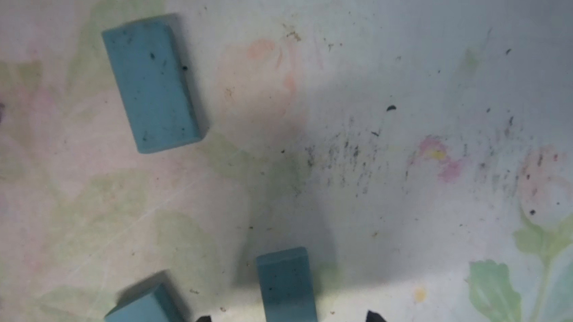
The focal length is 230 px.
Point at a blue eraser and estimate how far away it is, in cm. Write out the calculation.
Position in the image: (283, 267)
Edges: (263, 304), (313, 295)
Apparent size = sqrt((313 - 263)**2 + (304 - 295)**2) = 51 px
Actual size ~ 2.4 cm
Depth = focal length * actual size / apparent size = 230 * 2.4 / 51 = 10.8 cm
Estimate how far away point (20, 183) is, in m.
0.100
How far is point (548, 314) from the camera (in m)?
0.137
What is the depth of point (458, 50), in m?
0.112
